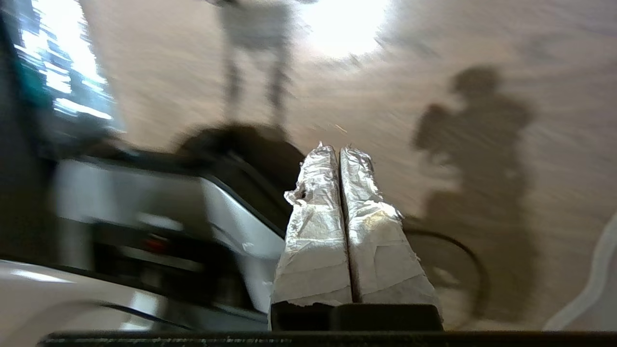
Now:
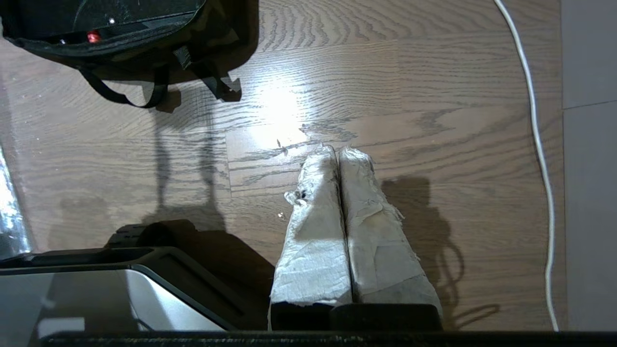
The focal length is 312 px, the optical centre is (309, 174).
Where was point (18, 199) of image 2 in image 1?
[110, 85]
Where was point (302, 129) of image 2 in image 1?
[382, 44]
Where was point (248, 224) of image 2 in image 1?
[312, 135]
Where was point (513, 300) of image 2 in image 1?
[563, 247]
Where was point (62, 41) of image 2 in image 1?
out of view
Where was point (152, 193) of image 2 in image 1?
[224, 94]
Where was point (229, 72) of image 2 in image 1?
out of view
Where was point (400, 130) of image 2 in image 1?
[493, 56]
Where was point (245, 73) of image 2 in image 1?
out of view
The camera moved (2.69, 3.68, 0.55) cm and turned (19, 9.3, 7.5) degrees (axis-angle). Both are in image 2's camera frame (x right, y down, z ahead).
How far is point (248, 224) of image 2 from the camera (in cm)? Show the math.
In image 1: (312, 135)
Lens distortion: small
Without the rotation = (312, 135) rotated by (-19, -9.3, -7.5) degrees = (262, 243)
Parallax in y = 243 - 224 = 19 px
Pixels from centre = 243 - 174 = 69 px
Depth = (focal length · move down - pixels from centre · move ahead) / parallax = (312 · 3.68 - 69 · 0.55) / 19 = (1148.16 - 37.95) / 19 = 1110.21 / 19 = 58.4 cm
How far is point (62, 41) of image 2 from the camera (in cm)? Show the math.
In image 1: out of view, so can't triangulate
Depth ≈ 43.6 cm
